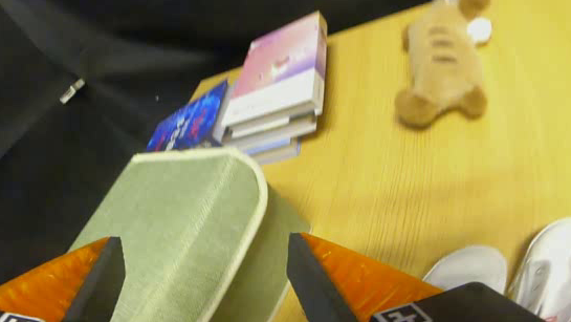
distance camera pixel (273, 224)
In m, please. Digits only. 0.366
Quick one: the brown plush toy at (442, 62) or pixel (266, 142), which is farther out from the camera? pixel (266, 142)
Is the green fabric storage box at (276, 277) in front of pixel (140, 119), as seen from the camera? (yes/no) yes
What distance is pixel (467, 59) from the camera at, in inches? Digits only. 15.1
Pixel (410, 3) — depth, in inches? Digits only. 24.5
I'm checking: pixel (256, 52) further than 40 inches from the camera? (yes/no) no
